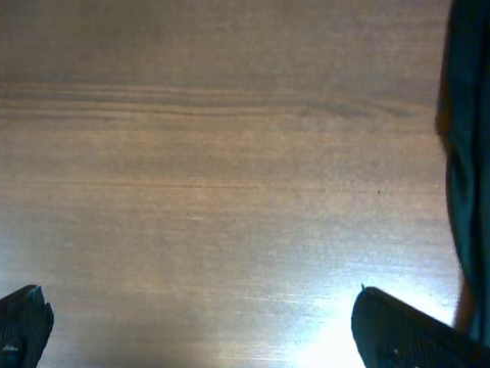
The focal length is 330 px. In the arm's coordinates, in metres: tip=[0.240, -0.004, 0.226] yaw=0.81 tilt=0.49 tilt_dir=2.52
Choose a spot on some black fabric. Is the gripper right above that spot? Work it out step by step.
Black fabric: pixel (487, 72)
Where the gripper would land: (218, 231)
Error right in the picture ≈ 0.242 m
Error up in the picture ≈ 0.148 m
Picture right, in the arm's axes = (cos(yaw), sin(yaw)) = (cos(0.81), sin(0.81)) = (0.689, 0.724)
Picture up, in the arm's axes = (-sin(yaw), cos(yaw)) = (-0.724, 0.689)
Move = error right * picture right + error up * picture up = 0.242 * (0.689, 0.724) + 0.148 * (-0.724, 0.689) = (0.060, 0.277) m
Goal = tip + move = (0.240, -0.004) + (0.060, 0.277) = (0.300, 0.273) m
Distance to move = sqrt(0.060^2 + 0.277^2) = 0.283 m
Lined up (within 0.02 m)? 0.283 >= 0.02, so no
